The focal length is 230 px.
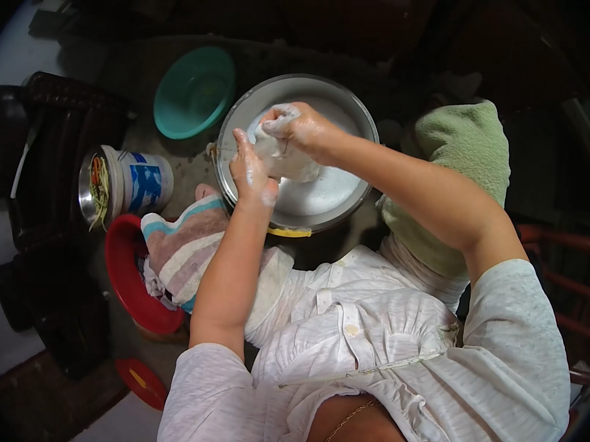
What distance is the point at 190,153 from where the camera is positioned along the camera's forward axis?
2.636ft

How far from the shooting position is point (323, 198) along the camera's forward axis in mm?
513

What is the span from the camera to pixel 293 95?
1.595 ft

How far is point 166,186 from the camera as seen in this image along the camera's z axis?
0.801 m

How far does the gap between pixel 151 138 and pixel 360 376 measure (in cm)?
115.5

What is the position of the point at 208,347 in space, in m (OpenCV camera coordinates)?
(-0.109, 0.160, 0.239)

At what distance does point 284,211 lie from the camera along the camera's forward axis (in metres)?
0.537

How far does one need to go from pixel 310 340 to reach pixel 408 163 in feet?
0.763

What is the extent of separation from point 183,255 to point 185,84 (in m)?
0.761

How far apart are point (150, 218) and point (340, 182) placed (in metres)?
0.411

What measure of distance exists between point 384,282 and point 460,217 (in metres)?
0.162

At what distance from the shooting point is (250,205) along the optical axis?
0.311 metres

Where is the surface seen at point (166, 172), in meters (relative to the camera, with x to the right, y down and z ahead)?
(-0.520, -0.200, 0.802)

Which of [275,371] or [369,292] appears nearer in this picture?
[275,371]

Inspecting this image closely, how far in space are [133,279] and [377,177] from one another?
0.797 meters

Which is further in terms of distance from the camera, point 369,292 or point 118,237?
point 118,237

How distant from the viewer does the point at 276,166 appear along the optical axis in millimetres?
327

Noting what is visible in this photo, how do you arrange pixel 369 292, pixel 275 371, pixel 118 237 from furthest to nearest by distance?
pixel 118 237
pixel 369 292
pixel 275 371

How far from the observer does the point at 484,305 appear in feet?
0.444

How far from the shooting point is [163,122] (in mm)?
713

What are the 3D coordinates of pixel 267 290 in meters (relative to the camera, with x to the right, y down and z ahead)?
(-0.049, 0.127, 0.400)

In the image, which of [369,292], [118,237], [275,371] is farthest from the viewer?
[118,237]
